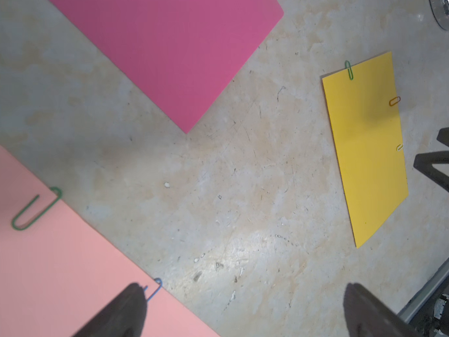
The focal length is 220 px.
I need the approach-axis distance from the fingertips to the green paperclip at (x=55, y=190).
4.9 centimeters

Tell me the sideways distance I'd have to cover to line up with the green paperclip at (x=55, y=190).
left by 11.0 centimeters

